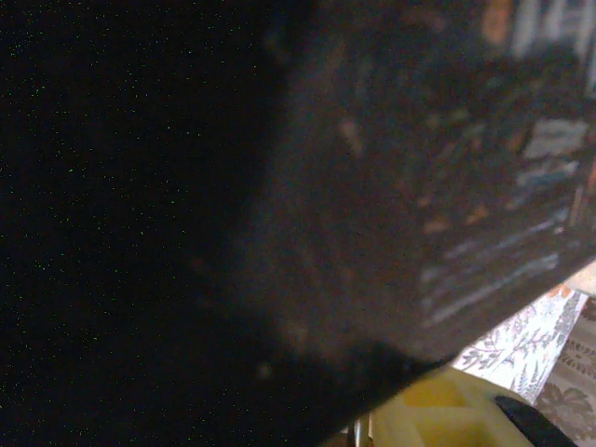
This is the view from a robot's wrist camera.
3D dist the point at x=537, y=352 to the point at x=518, y=429 (cm) ... 38.7
the point at x=570, y=306 distance from viewpoint (cm) ... 38.1
the point at x=580, y=430 distance from the point at x=565, y=426 (cm) ... 1.4
the point at x=580, y=430 z-depth (cm) ... 43.2
viewer distance to the point at x=518, y=429 (cm) ... 5.4
depth excess of the point at x=565, y=426 over the point at x=118, y=403 (cm) ... 40.4
depth reading for the point at x=537, y=352 (cm) ... 36.5
